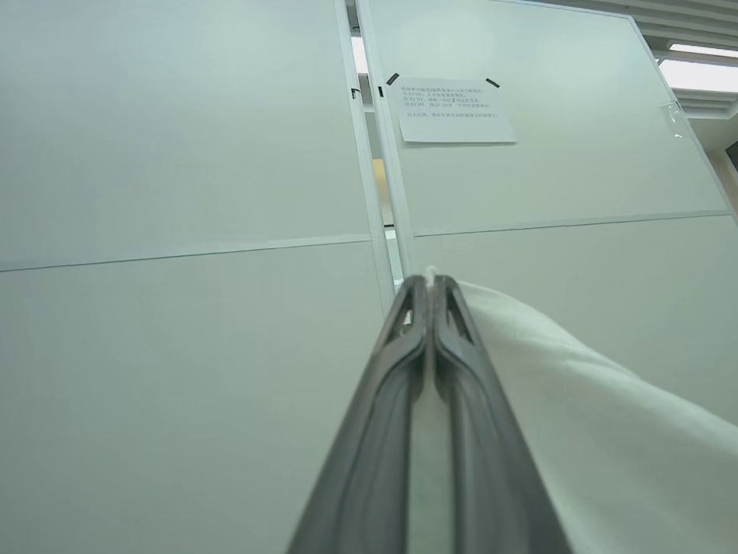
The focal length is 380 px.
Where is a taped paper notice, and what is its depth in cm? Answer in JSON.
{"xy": [453, 109], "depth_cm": 79.0}
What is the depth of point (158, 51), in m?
0.700
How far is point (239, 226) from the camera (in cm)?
61.5
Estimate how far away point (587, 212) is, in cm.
77.0
